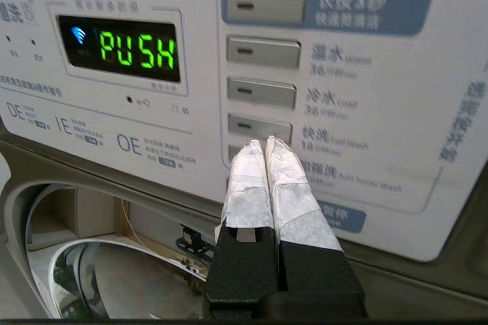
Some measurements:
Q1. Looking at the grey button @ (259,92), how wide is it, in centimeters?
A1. 1.0 centimeters

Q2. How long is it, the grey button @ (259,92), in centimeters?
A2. 3.1 centimeters

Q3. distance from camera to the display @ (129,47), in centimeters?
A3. 14.5 centimeters

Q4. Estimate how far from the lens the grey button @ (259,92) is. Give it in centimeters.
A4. 12.9 centimeters

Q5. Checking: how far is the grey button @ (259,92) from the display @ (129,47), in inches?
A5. 2.7 inches

